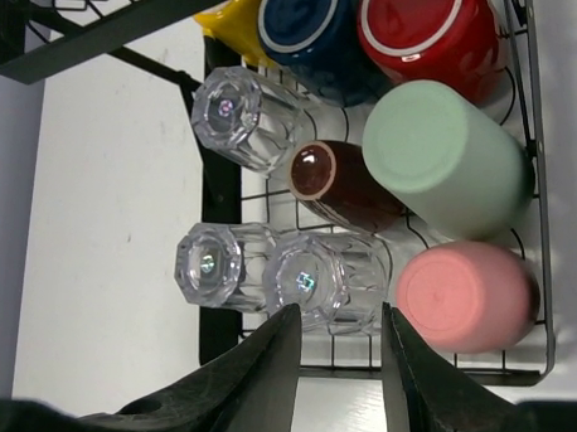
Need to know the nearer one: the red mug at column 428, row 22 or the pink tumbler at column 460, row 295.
The pink tumbler
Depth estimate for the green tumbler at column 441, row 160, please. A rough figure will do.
Approximately 0.25 m
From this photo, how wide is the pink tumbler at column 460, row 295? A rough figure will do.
Approximately 0.06 m
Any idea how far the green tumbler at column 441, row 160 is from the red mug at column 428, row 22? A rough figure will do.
Approximately 0.11 m
